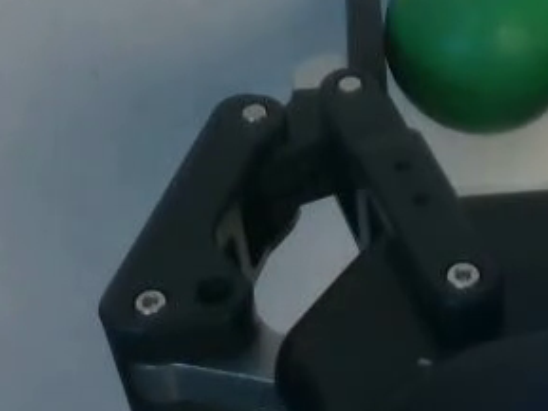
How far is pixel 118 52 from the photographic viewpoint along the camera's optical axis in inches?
11.63

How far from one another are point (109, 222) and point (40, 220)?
0.064 ft

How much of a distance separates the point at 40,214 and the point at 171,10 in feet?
0.272

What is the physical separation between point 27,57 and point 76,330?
105mm

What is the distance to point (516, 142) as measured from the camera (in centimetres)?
30.6

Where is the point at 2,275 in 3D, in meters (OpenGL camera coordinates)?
(-0.081, -0.021, -0.354)

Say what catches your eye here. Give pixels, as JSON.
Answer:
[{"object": "green ball", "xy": [486, 25]}]

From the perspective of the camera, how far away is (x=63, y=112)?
310 millimetres

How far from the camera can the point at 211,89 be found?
0.989ft

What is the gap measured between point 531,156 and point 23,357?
0.177 m

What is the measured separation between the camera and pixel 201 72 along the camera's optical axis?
298mm

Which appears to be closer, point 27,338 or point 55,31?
point 55,31

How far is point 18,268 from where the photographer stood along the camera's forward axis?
35.2cm

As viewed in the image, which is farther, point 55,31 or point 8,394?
point 8,394

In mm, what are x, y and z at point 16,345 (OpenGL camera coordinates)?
(-82, -45, -376)

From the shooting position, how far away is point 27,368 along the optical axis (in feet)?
1.258

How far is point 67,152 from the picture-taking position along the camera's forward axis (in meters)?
0.320
